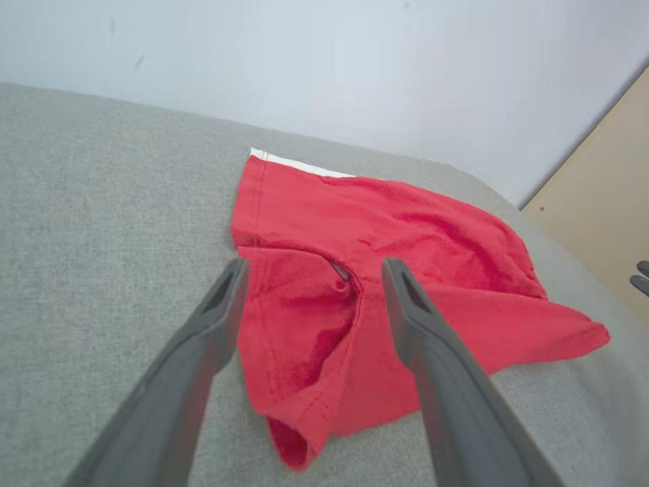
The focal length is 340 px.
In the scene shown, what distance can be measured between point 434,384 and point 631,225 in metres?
1.018

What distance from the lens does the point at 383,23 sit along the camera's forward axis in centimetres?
52.3

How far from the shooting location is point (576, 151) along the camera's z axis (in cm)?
88.6

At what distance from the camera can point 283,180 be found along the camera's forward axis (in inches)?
11.68

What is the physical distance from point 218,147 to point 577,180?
36.70 inches

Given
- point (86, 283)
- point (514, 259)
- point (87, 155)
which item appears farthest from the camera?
point (514, 259)

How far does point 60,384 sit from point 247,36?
0.474 m

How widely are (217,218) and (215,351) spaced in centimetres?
18.0

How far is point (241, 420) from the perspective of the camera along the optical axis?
0.532 feet

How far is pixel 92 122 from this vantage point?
0.865 ft

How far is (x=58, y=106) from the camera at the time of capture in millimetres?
260

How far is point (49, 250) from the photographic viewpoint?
17.1 centimetres

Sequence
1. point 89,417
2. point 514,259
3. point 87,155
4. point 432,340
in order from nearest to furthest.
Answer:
point 432,340 < point 89,417 < point 87,155 < point 514,259

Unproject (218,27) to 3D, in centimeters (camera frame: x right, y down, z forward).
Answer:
(-13.8, -28.3, 44.1)

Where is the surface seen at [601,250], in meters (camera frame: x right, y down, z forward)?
(0.697, 0.018, 0.854)

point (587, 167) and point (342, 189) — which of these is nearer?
point (342, 189)

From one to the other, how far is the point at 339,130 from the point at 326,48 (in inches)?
5.54

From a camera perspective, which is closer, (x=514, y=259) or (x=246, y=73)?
(x=514, y=259)

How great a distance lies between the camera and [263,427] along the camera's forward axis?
16.5cm

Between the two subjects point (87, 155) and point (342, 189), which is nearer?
point (87, 155)

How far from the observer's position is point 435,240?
295 millimetres

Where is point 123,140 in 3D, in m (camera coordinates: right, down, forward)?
(-0.160, -0.082, 0.263)

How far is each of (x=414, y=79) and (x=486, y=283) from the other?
0.449m
